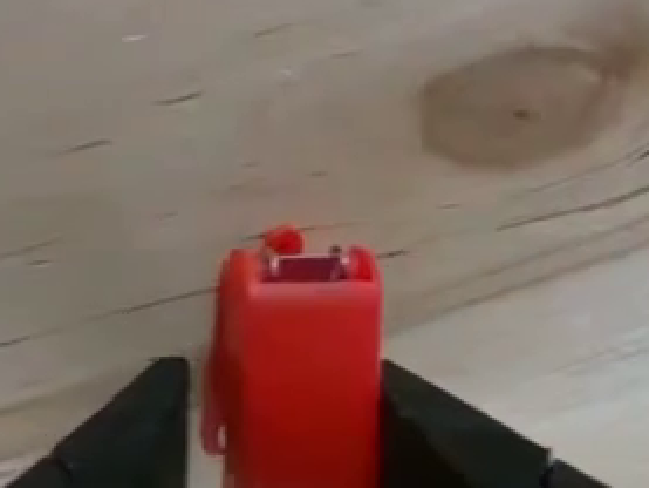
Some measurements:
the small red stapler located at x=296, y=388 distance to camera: 8.8 centimetres.
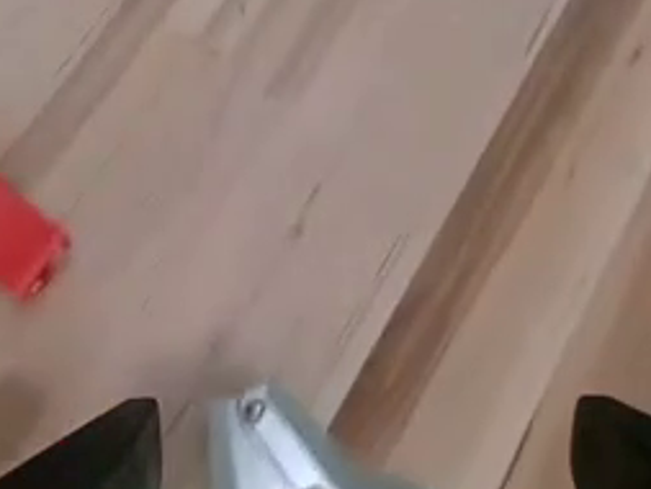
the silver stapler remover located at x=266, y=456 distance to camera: 17.5 centimetres.
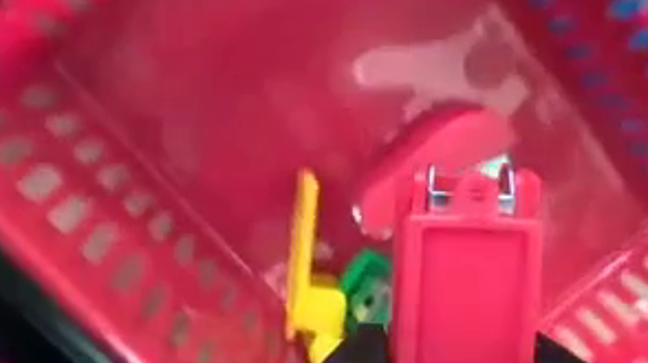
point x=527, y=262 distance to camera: 8.3 centimetres.
